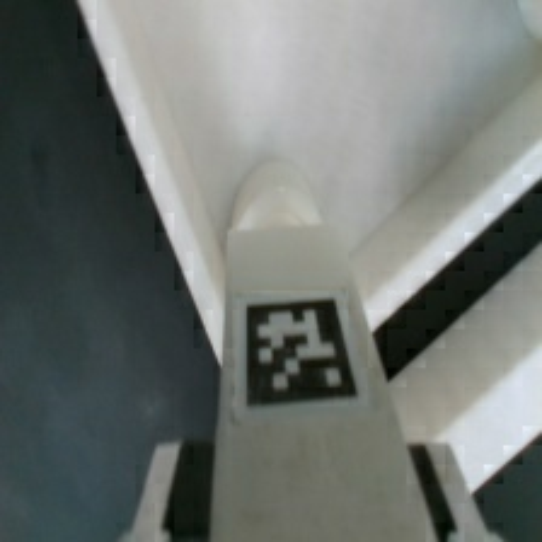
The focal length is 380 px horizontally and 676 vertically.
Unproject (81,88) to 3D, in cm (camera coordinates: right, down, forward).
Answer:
(-6.7, -3.5, 13.2)

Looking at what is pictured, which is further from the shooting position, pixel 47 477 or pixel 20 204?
pixel 47 477

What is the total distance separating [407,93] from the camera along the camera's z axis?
13.9cm

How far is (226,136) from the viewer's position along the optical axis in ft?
0.449

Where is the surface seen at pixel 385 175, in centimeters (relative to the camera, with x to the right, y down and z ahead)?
(4.2, -1.9, 14.4)

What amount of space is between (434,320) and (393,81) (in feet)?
0.196

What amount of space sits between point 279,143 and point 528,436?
0.108 metres

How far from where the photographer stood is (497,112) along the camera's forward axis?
0.469 ft

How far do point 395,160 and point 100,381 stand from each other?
124 millimetres

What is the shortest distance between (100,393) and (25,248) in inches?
1.61

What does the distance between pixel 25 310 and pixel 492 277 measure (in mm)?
184

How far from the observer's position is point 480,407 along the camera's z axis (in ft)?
0.445

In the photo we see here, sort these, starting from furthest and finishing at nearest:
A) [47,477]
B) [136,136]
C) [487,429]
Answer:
[47,477], [487,429], [136,136]

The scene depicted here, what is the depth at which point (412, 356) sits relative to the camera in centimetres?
16.2

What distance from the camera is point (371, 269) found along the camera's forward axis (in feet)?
0.461

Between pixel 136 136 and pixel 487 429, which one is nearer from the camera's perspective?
pixel 136 136

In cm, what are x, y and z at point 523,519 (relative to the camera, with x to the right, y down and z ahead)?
(11.8, 6.8, 18.2)

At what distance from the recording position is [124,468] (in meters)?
0.160

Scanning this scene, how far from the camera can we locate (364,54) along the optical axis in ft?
0.444

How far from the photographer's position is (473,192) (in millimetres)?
135

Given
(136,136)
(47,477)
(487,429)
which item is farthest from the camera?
(47,477)

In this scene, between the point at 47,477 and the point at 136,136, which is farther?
the point at 47,477
